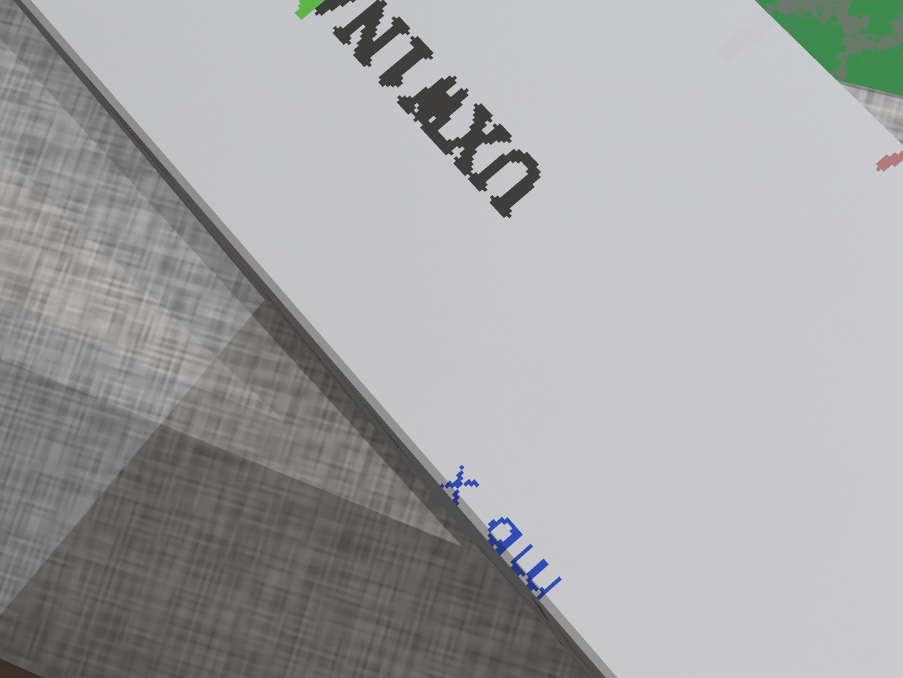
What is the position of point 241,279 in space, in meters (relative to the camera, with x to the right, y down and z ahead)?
(-0.063, -0.018, 0.447)

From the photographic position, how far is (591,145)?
0.15 meters

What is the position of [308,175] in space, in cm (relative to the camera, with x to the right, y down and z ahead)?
(-1.5, -1.7, 15.1)

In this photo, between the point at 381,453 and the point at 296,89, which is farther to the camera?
the point at 381,453

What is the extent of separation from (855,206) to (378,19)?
2.04 inches

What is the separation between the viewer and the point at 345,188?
0.495ft

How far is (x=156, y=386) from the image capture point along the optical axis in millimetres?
442

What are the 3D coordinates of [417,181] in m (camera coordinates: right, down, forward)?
(-0.003, -0.016, 0.150)

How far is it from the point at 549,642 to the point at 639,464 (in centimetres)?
28.3

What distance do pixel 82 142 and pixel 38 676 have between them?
161 mm

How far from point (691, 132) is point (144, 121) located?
0.183ft

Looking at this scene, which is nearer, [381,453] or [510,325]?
[510,325]

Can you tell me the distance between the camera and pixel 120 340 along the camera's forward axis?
446mm

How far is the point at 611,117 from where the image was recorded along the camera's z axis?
150 mm

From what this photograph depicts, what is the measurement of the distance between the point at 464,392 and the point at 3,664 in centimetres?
31.5

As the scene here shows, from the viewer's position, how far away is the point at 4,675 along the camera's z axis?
40.1 cm

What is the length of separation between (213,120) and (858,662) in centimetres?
8.3

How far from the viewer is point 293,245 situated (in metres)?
0.15

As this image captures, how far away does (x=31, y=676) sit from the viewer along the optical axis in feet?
1.37

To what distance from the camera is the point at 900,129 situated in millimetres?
440
